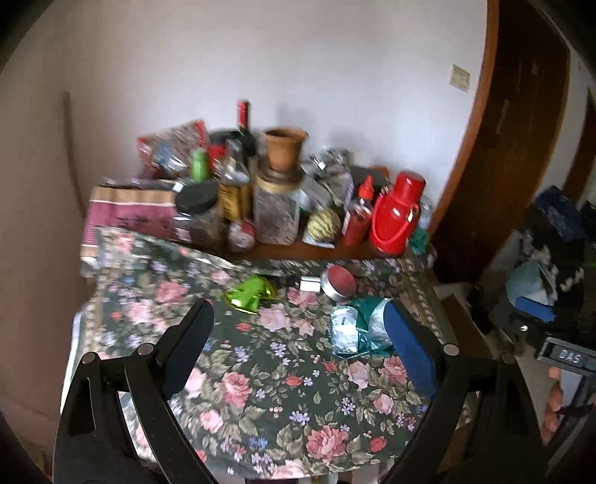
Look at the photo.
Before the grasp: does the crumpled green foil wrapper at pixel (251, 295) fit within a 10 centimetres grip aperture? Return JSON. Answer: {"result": true}
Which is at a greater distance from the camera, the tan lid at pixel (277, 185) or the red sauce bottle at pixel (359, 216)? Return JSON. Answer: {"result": "red sauce bottle"}
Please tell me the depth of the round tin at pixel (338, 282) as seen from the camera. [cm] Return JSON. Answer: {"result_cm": 40.7}
